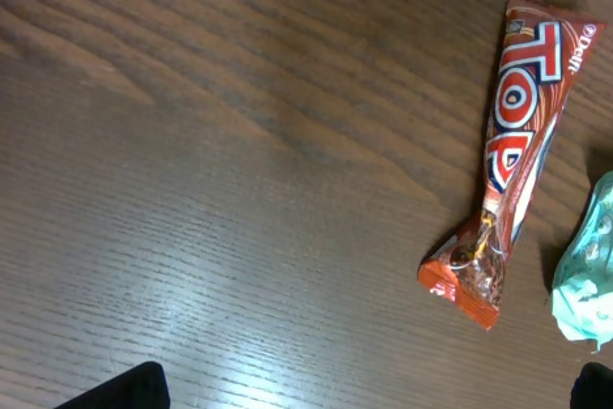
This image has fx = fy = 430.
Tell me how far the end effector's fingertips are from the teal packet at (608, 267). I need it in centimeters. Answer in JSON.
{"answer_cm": 20.2}
